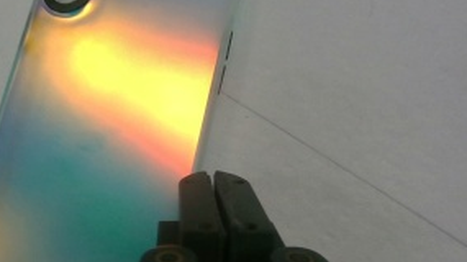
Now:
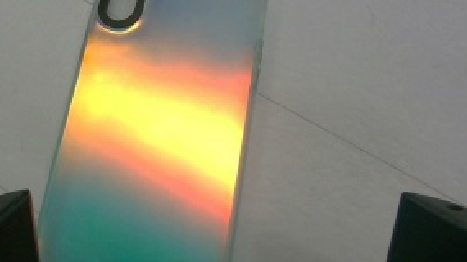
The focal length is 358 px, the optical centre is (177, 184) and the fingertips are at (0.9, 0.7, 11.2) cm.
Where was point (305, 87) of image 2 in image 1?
[281, 88]
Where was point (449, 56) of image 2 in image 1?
[463, 55]
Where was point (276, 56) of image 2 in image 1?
[249, 52]
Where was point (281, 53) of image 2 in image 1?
[254, 45]
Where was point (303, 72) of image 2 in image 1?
[281, 70]
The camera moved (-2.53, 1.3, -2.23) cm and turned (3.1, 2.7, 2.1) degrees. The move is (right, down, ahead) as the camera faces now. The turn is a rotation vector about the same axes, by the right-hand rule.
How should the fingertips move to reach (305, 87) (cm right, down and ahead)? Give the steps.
Match in image 1: (281, 88)
Lens distortion: small
With the camera's turn undone = (281, 88) rotated by (-3.1, -2.7, -2.1) degrees = (259, 106)
Disparity in x = 259 − 305 = -46 px
Pixels from centre = 259 − 177 = 82 px
Depth = (focal length × move right − pixels from centre × move ahead) ÷ disparity = (358 × (-2.53) − 82 × (-2.23)) ÷ (-46) = (-905.74 − (-182.86)) ÷ (-46) = -722.88 ÷ (-46) = 15.7 cm
Right of the camera = (x − centre x) × depth ÷ focal length = (305 − 177) × 15.7 ÷ 358 = 5.6 cm
Down from the camera = (y − centre y) × depth ÷ focal length = (87 − 184) × 15.7 ÷ 358 = -4.3 cm
Offset = (right, down, depth) − fingertips = (5.6, -4.3, 15.7) − (0.9, 0.7, 11.2) = (4.7, -5.0, 4.5) cm
Would the fingertips close on that exact spot? no
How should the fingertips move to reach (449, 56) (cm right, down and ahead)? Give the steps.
Match in image 1: (463, 55)
Lens distortion: small
With the camera's turn undone = (463, 55) rotated by (-3.1, -2.7, -2.1) degrees = (427, 71)
Disparity in x = 427 − 449 = -22 px
Pixels from centre = 427 − 177 = 250 px
Depth = (focal length × move right − pixels from centre × move ahead) ÷ disparity = (358 × (-2.53) − 250 × (-2.23)) ÷ (-22) = (-905.74 − (-557.5)) ÷ (-22) = -348.24 ÷ (-22) = 15.8 cm
Right of the camera ≈ 12.2 cm
Down from the camera ≈ -5.7 cm
Offset = (right, down, depth) − fingertips = (12.2, -5.7, 15.8) − (0.9, 0.7, 11.2) = (11.3, -6.4, 4.6) cm
Would the fingertips close on that exact spot? no
